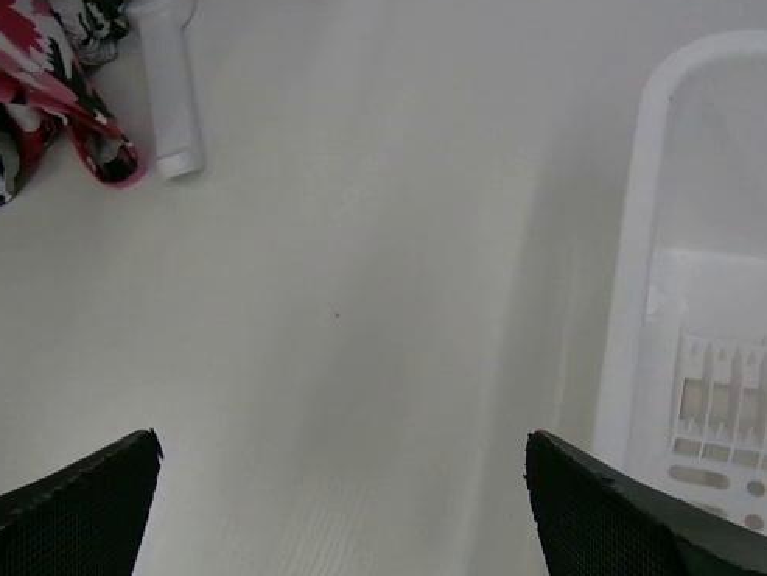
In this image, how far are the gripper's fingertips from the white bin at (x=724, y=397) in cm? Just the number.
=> 28.9
